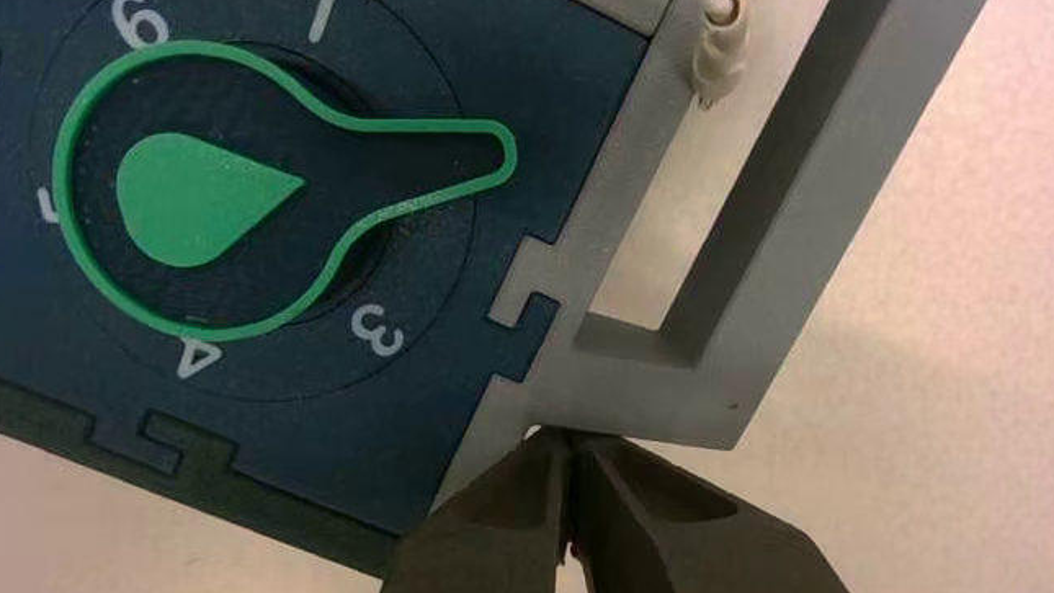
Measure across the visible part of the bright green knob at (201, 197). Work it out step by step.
Actual size ≈ 2.1 cm
Edges: (175, 267), (221, 148)
Size in pixels = sqrt((221 - 175)^2 + (267 - 148)^2) = 128 px
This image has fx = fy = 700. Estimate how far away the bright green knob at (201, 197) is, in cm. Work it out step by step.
Distance from the camera = focal length * actual size / size in pixels = 700 * 2.1 / 128 = 11.5 cm
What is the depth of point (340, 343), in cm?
12.0
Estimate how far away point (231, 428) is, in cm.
12.4
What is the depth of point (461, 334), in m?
0.120
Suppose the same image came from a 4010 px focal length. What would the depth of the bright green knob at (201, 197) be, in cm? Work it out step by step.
Distance from the camera = focal length * actual size / size in pixels = 4010 * 2.1 / 128 = 65.8 cm
